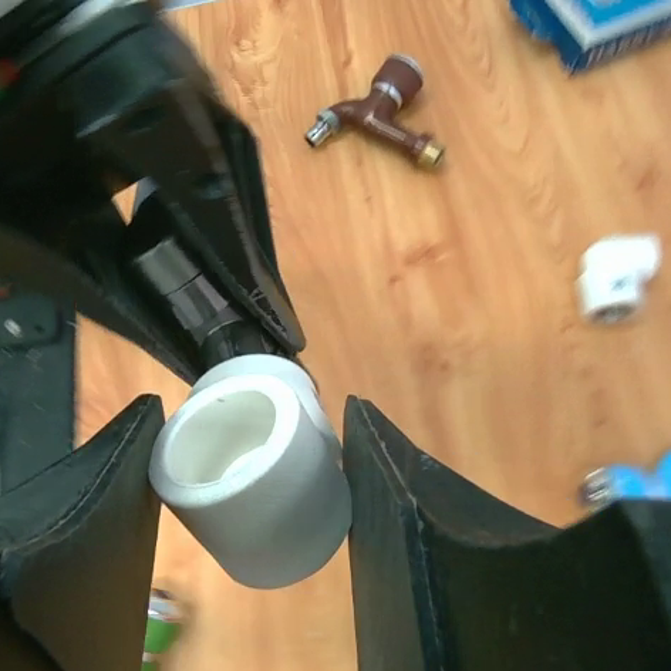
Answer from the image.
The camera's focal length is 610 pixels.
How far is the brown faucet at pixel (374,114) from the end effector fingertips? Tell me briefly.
Around 42.3 cm to the brown faucet at pixel (374,114).
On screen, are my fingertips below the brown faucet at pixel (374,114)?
Yes.
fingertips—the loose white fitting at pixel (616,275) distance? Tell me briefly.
About 36.7 cm.
